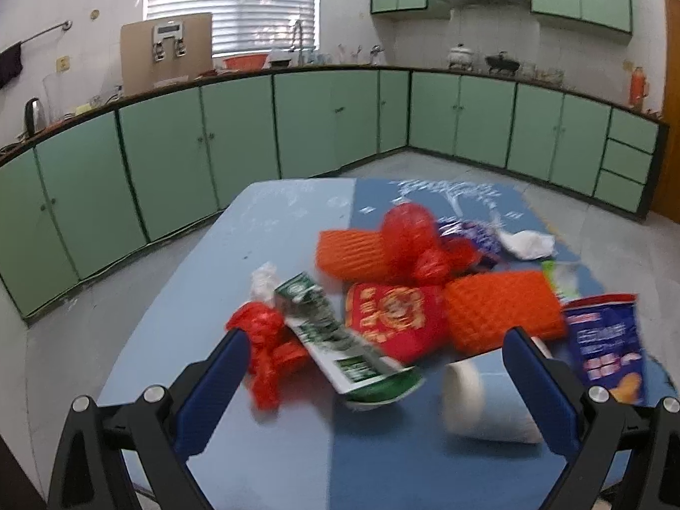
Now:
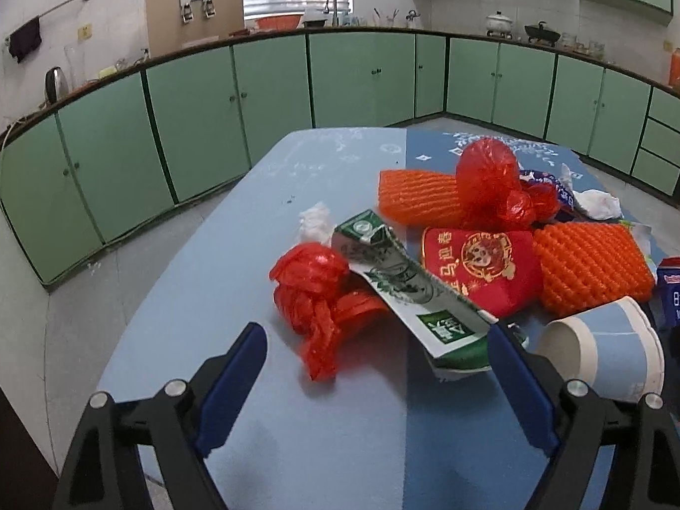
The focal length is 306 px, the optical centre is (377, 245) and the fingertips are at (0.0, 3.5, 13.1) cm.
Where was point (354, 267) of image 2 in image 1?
[289, 321]
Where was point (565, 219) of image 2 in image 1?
[488, 265]
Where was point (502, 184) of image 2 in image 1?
[416, 245]
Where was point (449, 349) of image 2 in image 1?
[356, 387]
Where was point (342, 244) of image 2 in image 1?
[282, 301]
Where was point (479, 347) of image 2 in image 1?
[384, 384]
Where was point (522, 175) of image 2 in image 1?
[449, 228]
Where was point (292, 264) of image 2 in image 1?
[241, 320]
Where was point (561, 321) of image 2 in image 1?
[454, 365]
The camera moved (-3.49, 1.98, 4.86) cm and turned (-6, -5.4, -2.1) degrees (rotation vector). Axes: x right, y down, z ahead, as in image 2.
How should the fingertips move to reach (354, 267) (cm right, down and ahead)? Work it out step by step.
In image 1: (289, 321)
Lens distortion: too large to triangulate
Estimated depth: about 19.5 cm
Right of the camera = (x - centre x) * depth / focal length = (354 - 377) * 19.5 / 306 = -1.5 cm
Down from the camera = (y - centre y) * depth / focal length = (267 - 245) * 19.5 / 306 = 1.4 cm
Offset = (right, down, depth) - fingertips = (-1.5, 1.4, 19.5) - (0.0, 3.5, 13.1) = (-1.5, -2.1, 6.4) cm
Is that point where the fingertips would close? no
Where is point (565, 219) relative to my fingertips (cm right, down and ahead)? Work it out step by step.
In image 1: (488, 265)
Lens distortion: too large to triangulate
Estimated depth: about 26.2 cm
Right of the camera: about 18.6 cm
Down from the camera: about -2.6 cm
Offset = (right, down, depth) - fingertips = (18.6, -2.6, 26.2) - (0.0, 3.5, 13.1) = (18.6, -6.1, 13.1) cm
Is that point where the fingertips would close? no
